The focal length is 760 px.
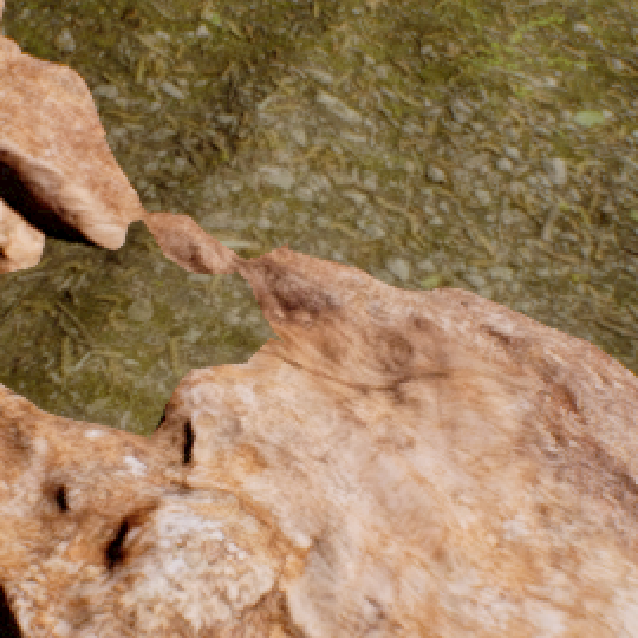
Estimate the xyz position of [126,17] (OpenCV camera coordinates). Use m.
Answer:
(-8.55, -13.22, 32.71)

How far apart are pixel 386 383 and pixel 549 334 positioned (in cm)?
641

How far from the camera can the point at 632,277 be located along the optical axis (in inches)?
1142

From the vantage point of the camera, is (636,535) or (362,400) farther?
(362,400)

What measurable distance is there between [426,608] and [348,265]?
12.4 metres

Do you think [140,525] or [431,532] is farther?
[431,532]

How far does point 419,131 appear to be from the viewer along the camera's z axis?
31346 mm

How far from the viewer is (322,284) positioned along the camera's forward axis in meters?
25.4

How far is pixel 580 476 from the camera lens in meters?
22.1

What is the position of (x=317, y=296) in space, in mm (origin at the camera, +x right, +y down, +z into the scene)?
(-118, -723, 25046)

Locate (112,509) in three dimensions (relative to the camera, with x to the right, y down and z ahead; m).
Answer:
(-5.05, 4.62, 17.97)

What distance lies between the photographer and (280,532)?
18816mm

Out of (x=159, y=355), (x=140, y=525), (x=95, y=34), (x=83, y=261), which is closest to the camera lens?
(x=140, y=525)

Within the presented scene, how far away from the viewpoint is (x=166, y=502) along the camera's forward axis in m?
18.3

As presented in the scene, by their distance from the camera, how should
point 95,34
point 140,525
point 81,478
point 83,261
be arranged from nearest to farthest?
1. point 140,525
2. point 81,478
3. point 83,261
4. point 95,34

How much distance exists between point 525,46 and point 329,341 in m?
19.7

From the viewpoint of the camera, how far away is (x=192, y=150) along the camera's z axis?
28.5 meters

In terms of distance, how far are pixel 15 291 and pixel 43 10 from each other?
15.4 m

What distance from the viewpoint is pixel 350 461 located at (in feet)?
69.3

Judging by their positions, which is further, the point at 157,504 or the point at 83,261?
the point at 83,261

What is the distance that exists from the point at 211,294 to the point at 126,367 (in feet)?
12.8

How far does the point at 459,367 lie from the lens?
24.3 meters

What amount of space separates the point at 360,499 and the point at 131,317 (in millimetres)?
9123
